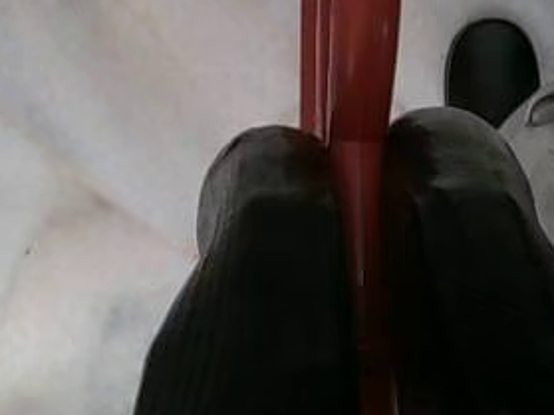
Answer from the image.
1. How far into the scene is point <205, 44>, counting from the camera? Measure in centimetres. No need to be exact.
about 63 cm
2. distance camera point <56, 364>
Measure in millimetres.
about 743 mm
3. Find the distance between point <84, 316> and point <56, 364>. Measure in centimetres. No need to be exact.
about 6 cm
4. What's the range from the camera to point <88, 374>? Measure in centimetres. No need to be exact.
about 74 cm
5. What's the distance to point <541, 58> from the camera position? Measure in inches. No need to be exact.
about 23 in
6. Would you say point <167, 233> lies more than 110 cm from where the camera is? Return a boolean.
false
